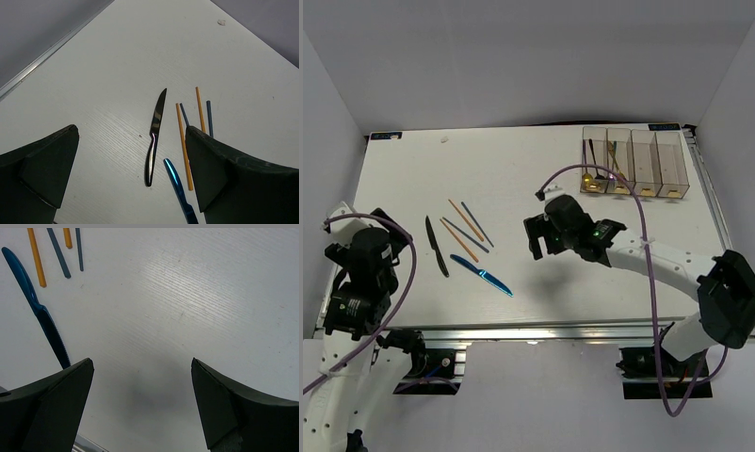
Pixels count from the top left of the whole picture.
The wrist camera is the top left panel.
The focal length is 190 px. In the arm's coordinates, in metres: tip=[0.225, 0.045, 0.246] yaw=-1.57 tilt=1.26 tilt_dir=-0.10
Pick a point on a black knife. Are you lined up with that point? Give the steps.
Black knife: at (153, 137)
Going straight down, the gripper lands at: (98, 159)
Error right in the picture ≈ 0.110 m
Error up in the picture ≈ 0.048 m
Picture right, in the arm's axes = (cos(yaw), sin(yaw)) = (cos(-1.57), sin(-1.57)) = (0.001, -1.000)
Picture up, in the arm's axes = (-sin(yaw), cos(yaw)) = (1.000, 0.001)
Move = error right × picture right + error up × picture up = 0.110 × (0.001, -1.000) + 0.048 × (1.000, 0.001) = (0.048, -0.110) m
New position = tip + move = (0.225, 0.045) + (0.048, -0.110) = (0.273, -0.065) m
Length of the move = √(0.048² + (-0.110)²) = 0.120 m
Lined up (within 0.02 m)? 0.120 ≥ 0.02, so no
